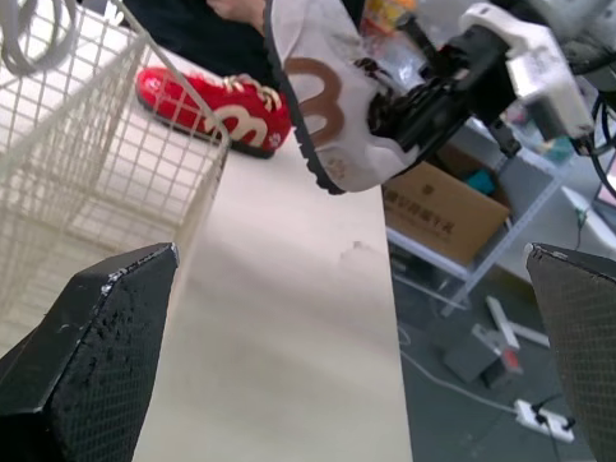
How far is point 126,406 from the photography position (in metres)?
0.08

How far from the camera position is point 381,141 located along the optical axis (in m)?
0.32

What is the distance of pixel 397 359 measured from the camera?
1.315 feet

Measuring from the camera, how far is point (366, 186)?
331mm

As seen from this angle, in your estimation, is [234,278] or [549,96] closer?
[549,96]

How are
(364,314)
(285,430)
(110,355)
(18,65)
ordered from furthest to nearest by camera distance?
(364,314) → (285,430) → (18,65) → (110,355)

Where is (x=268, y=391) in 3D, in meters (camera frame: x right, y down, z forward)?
(-0.025, 0.099, 0.313)

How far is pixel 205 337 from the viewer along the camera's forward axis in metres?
0.32

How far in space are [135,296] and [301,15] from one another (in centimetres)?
30.4

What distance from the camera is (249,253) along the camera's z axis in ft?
1.35

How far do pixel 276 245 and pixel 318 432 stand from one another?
174mm

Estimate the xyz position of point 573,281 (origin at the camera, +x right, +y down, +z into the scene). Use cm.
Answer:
(4.5, 0.8, 8.4)

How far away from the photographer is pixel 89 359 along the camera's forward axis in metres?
0.06

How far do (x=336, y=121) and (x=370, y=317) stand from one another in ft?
0.59

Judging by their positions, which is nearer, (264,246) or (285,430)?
(285,430)

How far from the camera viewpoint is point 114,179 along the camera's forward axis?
0.38m

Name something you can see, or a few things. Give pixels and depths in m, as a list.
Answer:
- red shoe (250, 109): 0.515 m
